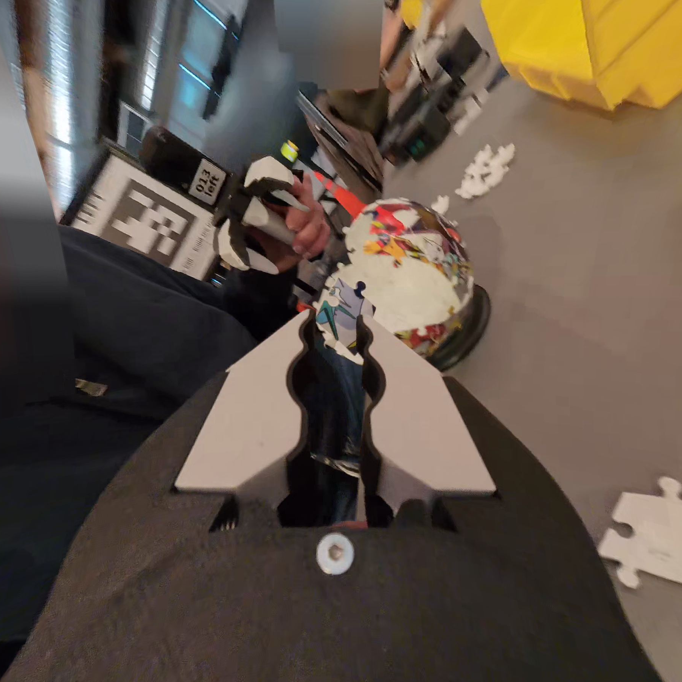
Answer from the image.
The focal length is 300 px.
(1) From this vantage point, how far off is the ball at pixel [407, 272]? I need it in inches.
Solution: 7.3 in
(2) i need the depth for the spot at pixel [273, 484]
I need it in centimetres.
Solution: 6.8 cm
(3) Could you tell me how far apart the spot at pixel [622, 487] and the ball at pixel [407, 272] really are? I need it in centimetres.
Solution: 14.0 cm
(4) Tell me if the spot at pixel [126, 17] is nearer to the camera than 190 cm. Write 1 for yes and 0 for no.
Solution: 0
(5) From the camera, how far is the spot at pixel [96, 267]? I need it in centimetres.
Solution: 34.4 cm
